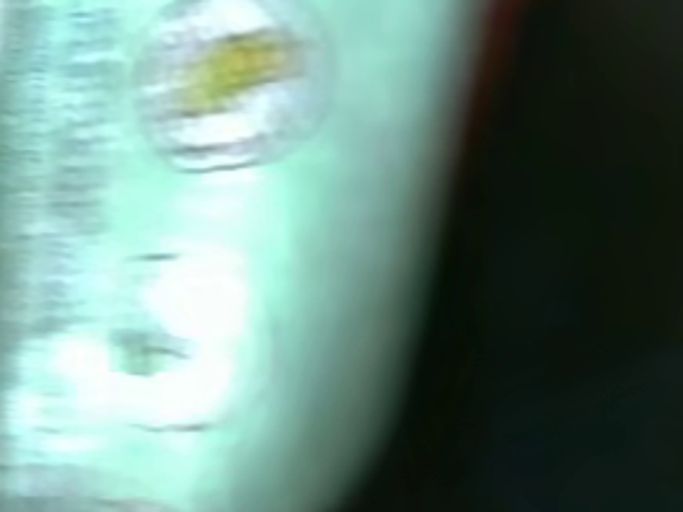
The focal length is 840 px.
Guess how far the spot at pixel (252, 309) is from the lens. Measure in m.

0.068 m

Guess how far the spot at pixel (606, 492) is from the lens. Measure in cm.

11.5 cm

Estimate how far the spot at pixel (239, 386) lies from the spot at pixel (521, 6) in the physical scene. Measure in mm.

70 mm

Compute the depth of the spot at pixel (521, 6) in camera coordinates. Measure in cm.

11.5 cm

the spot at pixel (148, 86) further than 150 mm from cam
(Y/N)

N

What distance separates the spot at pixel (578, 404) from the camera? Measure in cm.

11.5 cm

